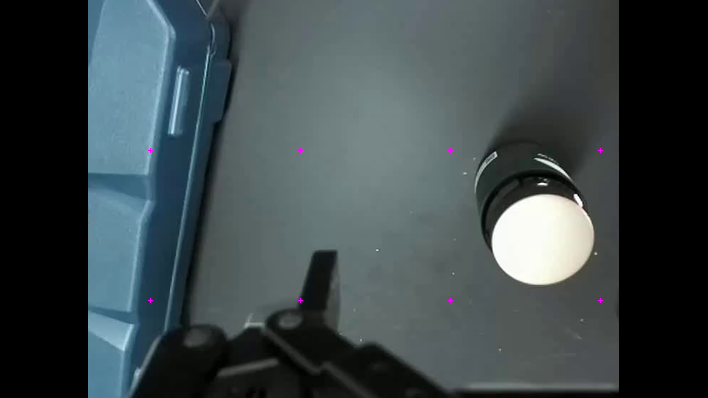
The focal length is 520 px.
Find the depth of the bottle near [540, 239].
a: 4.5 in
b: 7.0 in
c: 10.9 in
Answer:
c
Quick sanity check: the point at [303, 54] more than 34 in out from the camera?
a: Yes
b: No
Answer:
b
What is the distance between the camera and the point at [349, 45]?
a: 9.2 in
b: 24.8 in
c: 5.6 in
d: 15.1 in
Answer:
d
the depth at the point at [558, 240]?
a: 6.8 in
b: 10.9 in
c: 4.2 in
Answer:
b
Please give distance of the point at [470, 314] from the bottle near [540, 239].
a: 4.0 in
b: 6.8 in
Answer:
b
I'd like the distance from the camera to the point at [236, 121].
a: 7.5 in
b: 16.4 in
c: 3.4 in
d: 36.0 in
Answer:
b
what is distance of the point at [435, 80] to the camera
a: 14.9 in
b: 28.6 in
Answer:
a
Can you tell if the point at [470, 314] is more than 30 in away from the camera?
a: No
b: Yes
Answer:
a
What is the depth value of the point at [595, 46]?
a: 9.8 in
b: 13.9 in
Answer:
b
